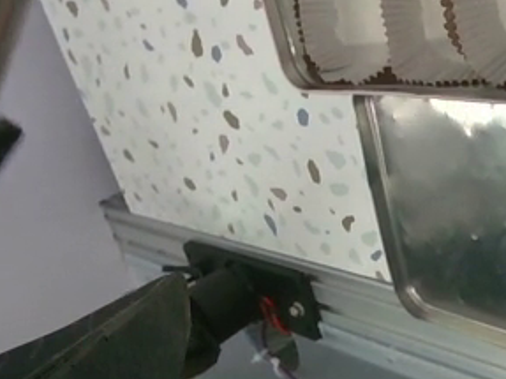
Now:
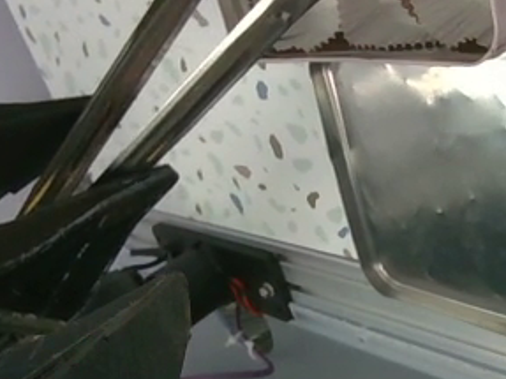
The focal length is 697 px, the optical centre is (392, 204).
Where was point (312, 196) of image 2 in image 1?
[348, 220]
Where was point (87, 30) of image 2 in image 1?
[130, 54]
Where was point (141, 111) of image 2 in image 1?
[180, 133]
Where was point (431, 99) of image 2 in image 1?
[470, 132]
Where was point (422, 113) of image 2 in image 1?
[461, 145]
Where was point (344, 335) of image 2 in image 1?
[372, 355]
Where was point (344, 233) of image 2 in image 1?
[378, 256]
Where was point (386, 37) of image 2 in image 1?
[434, 73]
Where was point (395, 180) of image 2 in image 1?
[432, 207]
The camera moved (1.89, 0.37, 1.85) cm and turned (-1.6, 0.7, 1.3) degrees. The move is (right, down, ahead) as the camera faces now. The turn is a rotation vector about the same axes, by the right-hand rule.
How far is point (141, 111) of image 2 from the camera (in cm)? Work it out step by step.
Same point in image 1: (180, 133)
Lens distortion: small
With the camera's turn undone = (180, 133) rotated by (1.6, -0.7, -1.3) degrees = (168, 118)
Parallax in x = 168 − 141 = 27 px
Pixels from centre = 168 − 392 = -224 px
Depth = (focal length × move right − pixels from centre × move ahead) / parallax = (697 × 1.89 − (-224) × 1.85) / 27 = (1317.33 − (-414.4)) / 27 = 1731.73 / 27 = 64.1 cm
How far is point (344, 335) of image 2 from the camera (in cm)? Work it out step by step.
Same point in image 1: (372, 355)
Lens distortion: small
With the camera's turn undone = (372, 355) rotated by (1.6, -0.7, -1.3) degrees = (367, 335)
Parallax in x = 367 − 344 = 23 px
Pixels from centre = 367 − 392 = -25 px
Depth = (focal length × move right − pixels from centre × move ahead) / parallax = (697 × 1.89 − (-25) × 1.85) / 23 = (1317.33 − (-46.25)) / 23 = 1363.58 / 23 = 59.3 cm
